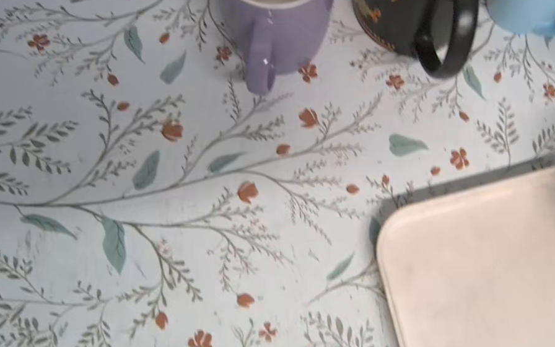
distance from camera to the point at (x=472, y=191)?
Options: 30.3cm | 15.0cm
30.3cm
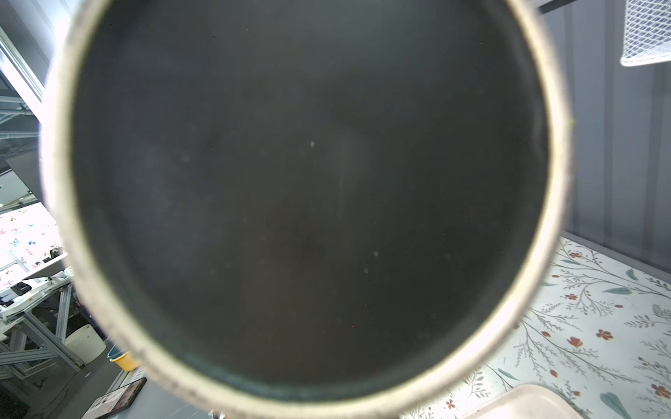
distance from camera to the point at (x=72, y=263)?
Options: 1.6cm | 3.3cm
3.3cm
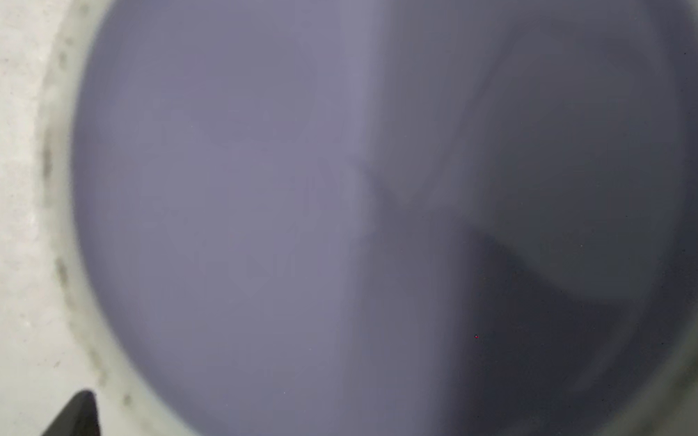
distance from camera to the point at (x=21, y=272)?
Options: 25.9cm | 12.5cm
12.5cm
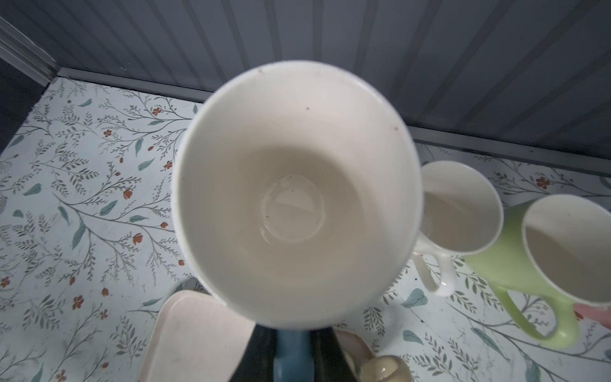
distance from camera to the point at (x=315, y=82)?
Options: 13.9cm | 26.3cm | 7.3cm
7.3cm
